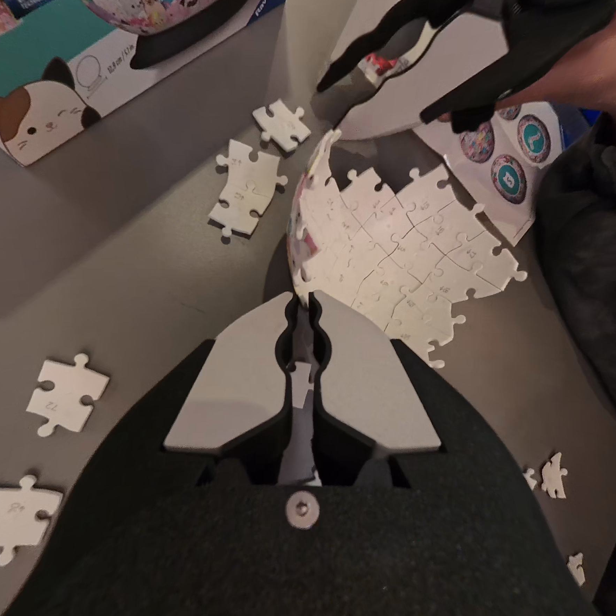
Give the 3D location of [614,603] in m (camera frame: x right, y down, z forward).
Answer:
(0.282, 0.272, 0.251)

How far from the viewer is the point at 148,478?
0.056 m

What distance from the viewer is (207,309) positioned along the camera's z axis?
0.163 m

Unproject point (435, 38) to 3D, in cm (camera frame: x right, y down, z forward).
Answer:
(6.1, -12.9, 13.8)

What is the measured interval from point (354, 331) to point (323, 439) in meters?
0.039

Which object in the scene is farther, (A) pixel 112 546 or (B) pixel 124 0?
(B) pixel 124 0

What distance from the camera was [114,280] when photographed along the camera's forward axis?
14.8 centimetres

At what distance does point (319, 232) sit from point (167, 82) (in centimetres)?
12.3

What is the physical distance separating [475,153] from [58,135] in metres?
0.285

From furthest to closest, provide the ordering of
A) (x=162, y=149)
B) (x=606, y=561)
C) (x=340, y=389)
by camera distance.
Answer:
1. (x=606, y=561)
2. (x=162, y=149)
3. (x=340, y=389)

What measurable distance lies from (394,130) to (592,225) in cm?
18.2

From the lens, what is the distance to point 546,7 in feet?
0.388

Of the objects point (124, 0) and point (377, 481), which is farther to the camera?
point (124, 0)

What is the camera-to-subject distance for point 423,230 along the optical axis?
0.181 metres

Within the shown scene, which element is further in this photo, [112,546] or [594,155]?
[594,155]

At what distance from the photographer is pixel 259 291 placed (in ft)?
0.570

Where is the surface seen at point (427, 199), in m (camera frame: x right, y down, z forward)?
(0.075, -0.067, 0.177)

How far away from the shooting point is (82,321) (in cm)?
14.2

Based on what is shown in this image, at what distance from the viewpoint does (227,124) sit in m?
0.174

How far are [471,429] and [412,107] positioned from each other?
160 mm

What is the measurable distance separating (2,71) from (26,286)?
8.6cm

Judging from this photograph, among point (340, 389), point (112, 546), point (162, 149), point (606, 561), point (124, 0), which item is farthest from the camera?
point (606, 561)

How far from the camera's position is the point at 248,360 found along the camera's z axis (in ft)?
0.281
